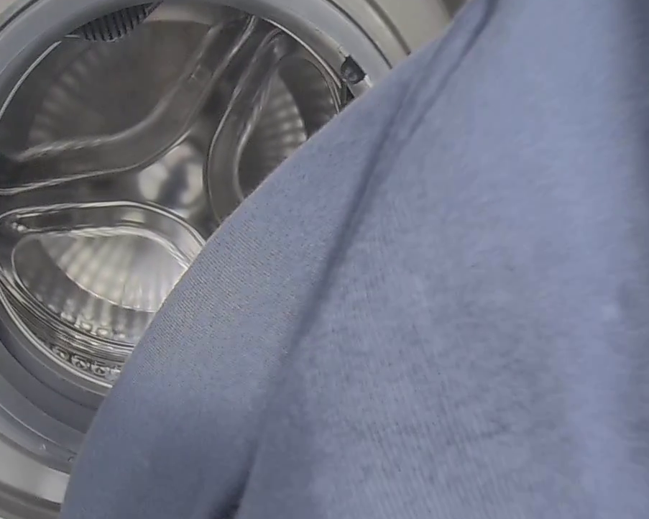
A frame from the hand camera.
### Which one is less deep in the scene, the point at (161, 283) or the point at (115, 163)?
the point at (115, 163)

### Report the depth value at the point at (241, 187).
19.6in

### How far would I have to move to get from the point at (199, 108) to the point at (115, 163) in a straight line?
4.5in

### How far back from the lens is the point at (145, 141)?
16.9in

